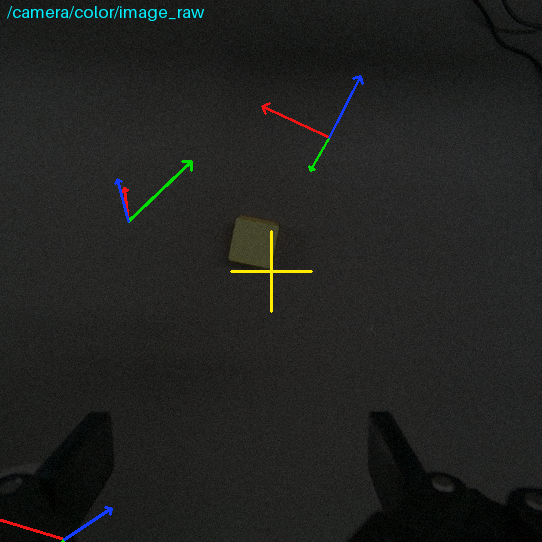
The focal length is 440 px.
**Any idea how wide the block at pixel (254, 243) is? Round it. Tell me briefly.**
Maybe 0.05 metres.

